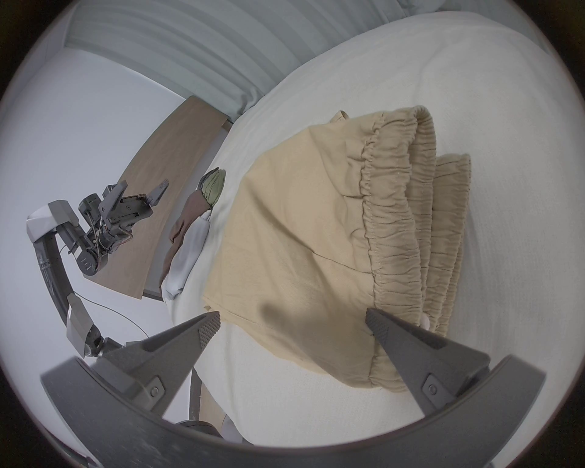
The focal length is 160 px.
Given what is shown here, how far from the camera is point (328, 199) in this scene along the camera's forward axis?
0.133 m

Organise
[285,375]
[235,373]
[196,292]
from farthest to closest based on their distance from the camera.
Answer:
[196,292] → [235,373] → [285,375]

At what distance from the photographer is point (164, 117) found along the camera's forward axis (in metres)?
0.815

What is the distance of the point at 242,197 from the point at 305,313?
0.158m

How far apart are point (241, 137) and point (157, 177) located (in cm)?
62.5

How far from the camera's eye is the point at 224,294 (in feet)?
0.539

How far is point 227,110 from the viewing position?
3.393 ft

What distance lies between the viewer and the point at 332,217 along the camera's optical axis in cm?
12.7

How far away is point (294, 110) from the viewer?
0.337 m

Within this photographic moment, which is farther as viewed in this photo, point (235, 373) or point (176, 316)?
point (176, 316)

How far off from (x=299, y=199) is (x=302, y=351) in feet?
0.441

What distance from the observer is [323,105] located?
24.4cm

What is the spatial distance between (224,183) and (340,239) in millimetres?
481

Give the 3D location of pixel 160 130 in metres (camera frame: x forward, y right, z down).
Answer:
(0.758, -0.901, -0.713)

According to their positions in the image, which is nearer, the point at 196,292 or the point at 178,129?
the point at 196,292

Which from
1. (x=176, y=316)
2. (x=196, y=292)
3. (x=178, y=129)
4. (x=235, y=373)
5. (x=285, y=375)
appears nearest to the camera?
(x=285, y=375)

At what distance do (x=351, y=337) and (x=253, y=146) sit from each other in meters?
0.494

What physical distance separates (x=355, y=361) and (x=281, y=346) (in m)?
0.061

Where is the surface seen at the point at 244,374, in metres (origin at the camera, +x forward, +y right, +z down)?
(0.144, -0.055, 0.164)

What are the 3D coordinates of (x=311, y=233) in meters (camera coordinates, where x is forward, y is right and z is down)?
(0.137, 0.017, -0.001)

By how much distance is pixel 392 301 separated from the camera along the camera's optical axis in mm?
81

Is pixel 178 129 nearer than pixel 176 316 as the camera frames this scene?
No

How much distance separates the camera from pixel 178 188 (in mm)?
854
